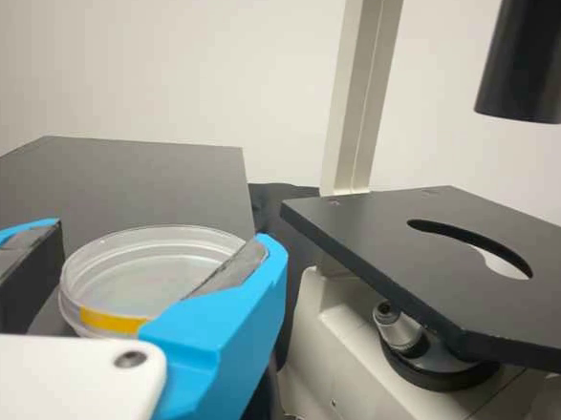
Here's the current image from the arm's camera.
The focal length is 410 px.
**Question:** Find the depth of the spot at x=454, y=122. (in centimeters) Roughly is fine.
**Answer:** roughly 98cm

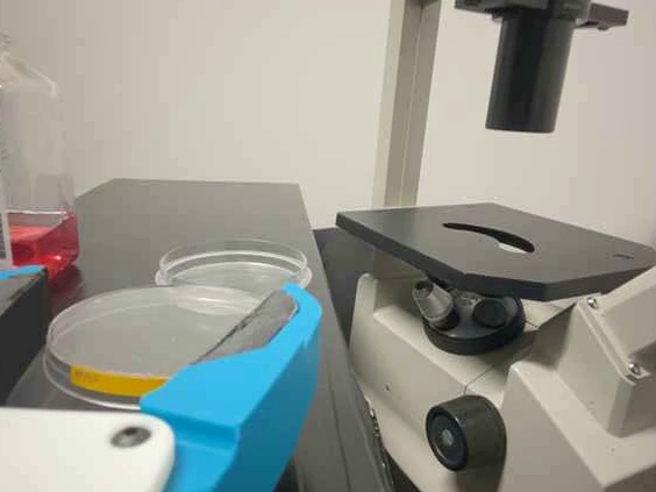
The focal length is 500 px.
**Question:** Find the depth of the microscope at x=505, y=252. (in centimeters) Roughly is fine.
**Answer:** roughly 34cm

